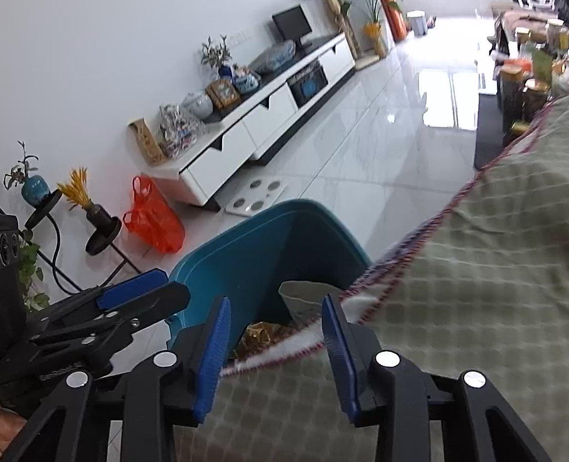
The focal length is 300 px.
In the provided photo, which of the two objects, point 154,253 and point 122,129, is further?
point 154,253

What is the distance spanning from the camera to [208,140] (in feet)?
4.985

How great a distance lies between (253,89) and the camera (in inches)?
67.79

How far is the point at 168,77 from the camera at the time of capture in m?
1.530

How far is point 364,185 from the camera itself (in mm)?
1368

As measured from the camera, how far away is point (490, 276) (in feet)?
0.407

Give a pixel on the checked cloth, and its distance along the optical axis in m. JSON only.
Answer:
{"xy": [523, 280], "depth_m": 0.117}

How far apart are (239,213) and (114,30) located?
51.14 inches

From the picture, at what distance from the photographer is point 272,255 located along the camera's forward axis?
390mm

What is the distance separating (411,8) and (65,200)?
4601 mm

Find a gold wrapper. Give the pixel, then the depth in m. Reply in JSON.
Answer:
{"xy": [260, 334], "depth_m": 0.389}

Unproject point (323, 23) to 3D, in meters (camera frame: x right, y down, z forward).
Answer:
(0.422, -2.101, 2.508)

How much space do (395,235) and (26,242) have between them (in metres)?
1.578

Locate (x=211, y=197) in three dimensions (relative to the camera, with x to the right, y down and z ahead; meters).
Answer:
(-0.404, -0.185, 1.635)

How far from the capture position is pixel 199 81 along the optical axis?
1696 millimetres

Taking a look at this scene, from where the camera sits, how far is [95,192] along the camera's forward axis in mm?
1335

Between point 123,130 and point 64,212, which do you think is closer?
point 64,212

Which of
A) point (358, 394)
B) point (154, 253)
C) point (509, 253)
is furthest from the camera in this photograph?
point (154, 253)

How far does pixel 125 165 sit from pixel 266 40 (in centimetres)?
149.5
